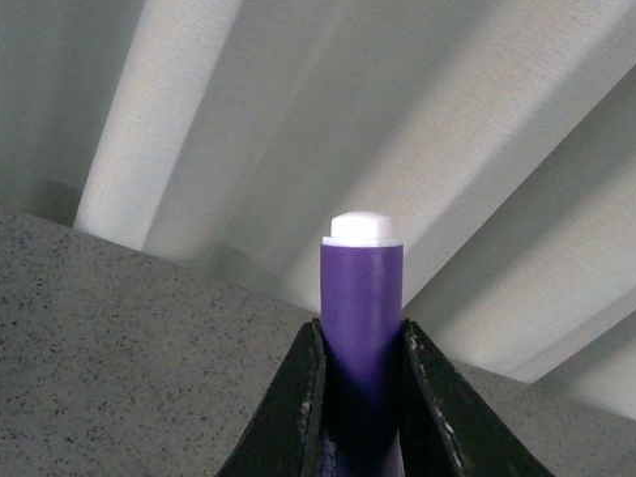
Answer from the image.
Check which of the point at (137, 205) and the point at (520, 434) is farther from the camera. Reply in plain English.
=> My answer is the point at (520, 434).
Distance of the point at (76, 319) from the lens? Reply in plain English.
=> About 28 cm.
What is the direct line distance between the point at (137, 205) and the point at (365, 67)? Reply in plain English.
=> About 16 cm.
Work out how far the point at (365, 67) is from the camera's viewpoint. Reply in plain English.
=> The point at (365, 67) sits about 31 cm away.
